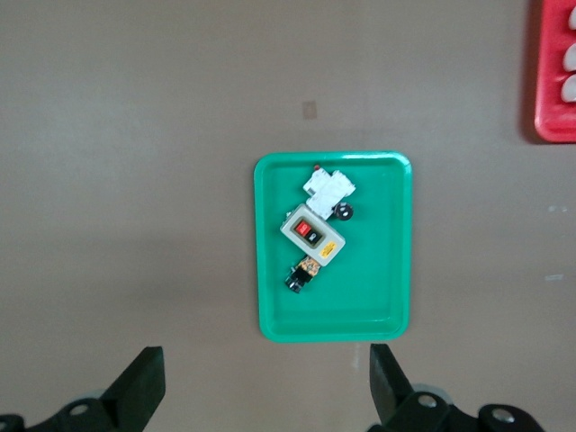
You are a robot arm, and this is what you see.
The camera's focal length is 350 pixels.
[INFO] Euclidean distance point (267, 125) to point (535, 146) (millimetres): 469
[INFO] point (85, 322) to point (314, 327) dist (millimetres): 423
[INFO] range point (452, 150) to point (55, 402) (millimetres): 870
[INFO] estimated depth of point (504, 386) (millimetres): 665
